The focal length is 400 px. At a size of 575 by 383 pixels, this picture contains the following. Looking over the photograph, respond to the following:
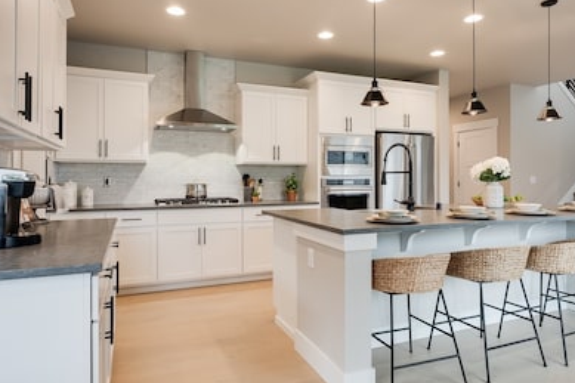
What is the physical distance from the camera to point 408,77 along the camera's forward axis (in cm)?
609

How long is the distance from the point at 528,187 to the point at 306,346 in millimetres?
5531

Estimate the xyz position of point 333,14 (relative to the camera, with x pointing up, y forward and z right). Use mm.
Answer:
(1658, 3732, 428)

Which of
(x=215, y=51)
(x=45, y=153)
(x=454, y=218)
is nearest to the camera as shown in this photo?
(x=454, y=218)

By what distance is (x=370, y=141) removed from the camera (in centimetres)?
518

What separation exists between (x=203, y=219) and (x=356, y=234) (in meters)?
2.51

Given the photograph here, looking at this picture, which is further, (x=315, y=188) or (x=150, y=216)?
(x=315, y=188)

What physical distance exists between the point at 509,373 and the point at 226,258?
2847 millimetres

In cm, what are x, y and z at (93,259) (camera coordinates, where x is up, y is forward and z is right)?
(-25, 152, -73)

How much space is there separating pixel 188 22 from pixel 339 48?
179cm

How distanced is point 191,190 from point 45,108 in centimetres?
271

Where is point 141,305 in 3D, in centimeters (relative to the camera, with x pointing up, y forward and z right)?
(-107, 385, -138)

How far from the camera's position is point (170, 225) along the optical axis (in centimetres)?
425

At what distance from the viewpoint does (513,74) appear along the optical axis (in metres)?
5.91

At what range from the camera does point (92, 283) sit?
1.46m

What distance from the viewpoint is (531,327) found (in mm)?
3264

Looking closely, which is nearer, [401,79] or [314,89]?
[314,89]

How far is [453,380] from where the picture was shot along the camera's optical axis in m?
2.44

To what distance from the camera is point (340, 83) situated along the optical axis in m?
4.99

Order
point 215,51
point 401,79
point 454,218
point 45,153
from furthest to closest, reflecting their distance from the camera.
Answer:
point 401,79, point 215,51, point 45,153, point 454,218

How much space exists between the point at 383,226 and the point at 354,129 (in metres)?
2.97

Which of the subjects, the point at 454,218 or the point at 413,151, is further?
the point at 413,151

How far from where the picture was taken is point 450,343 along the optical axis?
9.75 feet
